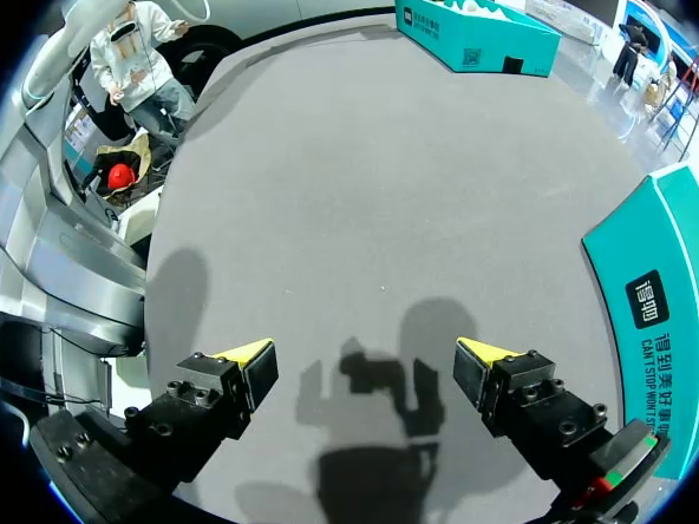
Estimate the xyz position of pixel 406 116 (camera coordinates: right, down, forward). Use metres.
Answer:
(0.085, -0.223, 0.328)

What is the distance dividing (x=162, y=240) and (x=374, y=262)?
34.3 cm

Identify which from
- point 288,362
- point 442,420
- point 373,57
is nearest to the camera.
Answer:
point 442,420

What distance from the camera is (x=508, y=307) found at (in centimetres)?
21.2

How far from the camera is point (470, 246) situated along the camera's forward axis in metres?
0.242

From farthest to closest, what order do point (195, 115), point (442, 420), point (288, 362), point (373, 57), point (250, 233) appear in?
point (195, 115)
point (373, 57)
point (250, 233)
point (288, 362)
point (442, 420)

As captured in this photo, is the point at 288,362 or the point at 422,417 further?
the point at 288,362

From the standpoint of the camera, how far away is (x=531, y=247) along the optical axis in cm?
22.7

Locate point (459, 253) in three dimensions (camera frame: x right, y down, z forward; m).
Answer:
(0.114, -0.009, 0.241)

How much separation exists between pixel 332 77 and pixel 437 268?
1.436ft

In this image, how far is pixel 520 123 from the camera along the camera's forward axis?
295 mm

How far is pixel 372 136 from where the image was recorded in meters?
0.321

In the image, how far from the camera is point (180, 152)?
411mm

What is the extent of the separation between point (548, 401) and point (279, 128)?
17.79 inches

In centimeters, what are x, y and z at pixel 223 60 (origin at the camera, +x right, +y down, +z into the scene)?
(-50.5, -77.1, 64.1)

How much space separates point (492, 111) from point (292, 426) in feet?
1.709

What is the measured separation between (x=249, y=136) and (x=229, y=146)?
41mm

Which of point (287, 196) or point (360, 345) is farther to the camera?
point (287, 196)

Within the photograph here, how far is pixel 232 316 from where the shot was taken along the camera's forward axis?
10.18 inches

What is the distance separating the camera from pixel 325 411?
0.208 meters

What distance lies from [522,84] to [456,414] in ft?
2.008

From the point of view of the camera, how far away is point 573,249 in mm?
214

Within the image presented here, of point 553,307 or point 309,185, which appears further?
point 309,185
